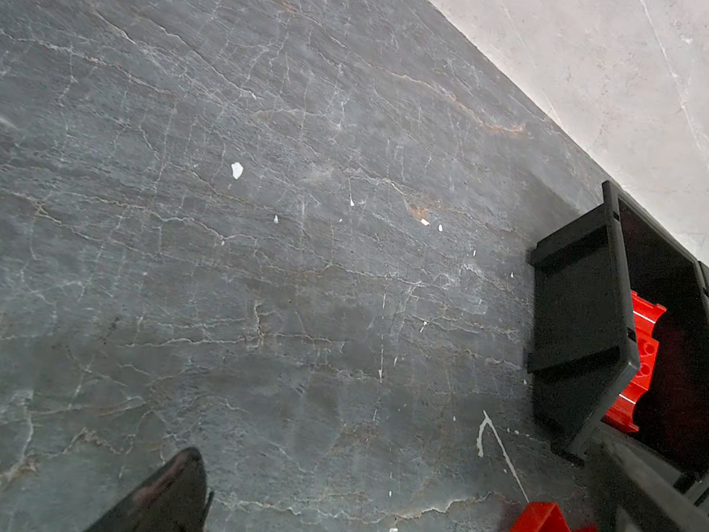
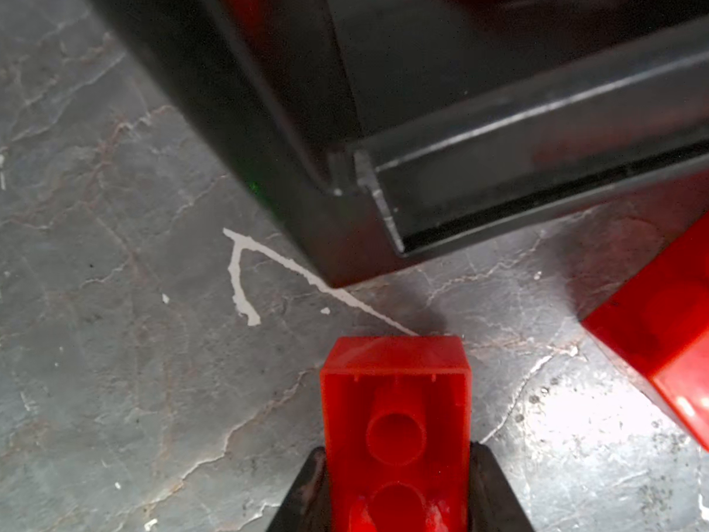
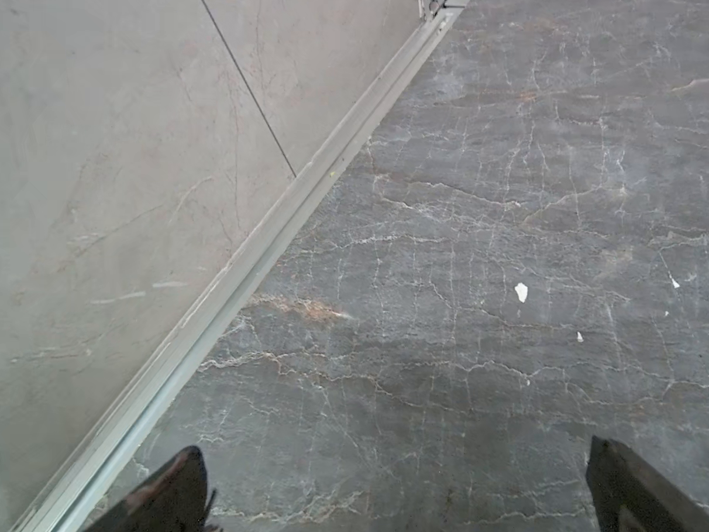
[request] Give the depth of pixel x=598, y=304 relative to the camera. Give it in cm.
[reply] 17.9 cm
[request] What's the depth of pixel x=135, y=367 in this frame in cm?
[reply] 30.3 cm
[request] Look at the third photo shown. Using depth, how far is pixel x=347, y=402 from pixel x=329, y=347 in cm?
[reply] 3.1 cm
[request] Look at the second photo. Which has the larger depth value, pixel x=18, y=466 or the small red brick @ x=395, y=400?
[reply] pixel x=18, y=466
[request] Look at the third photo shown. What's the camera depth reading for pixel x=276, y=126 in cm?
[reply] 34.3 cm
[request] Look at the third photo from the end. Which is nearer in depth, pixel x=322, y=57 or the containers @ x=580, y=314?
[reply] the containers @ x=580, y=314
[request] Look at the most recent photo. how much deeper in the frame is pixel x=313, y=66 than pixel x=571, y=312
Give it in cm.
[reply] 17.5 cm
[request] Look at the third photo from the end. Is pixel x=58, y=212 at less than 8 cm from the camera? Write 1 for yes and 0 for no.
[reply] 0
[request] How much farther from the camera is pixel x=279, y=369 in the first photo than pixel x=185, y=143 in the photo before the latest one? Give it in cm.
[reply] 9.1 cm
